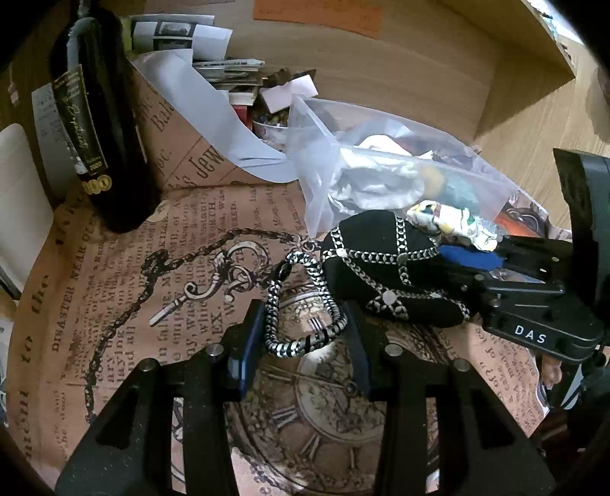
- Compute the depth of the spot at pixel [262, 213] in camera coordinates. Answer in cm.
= 20.2
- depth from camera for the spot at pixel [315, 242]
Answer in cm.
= 18.2
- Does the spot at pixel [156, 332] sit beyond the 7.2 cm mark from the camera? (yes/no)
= Yes.
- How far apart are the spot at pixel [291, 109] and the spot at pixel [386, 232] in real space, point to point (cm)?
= 17.9
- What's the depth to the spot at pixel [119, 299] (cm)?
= 12.0
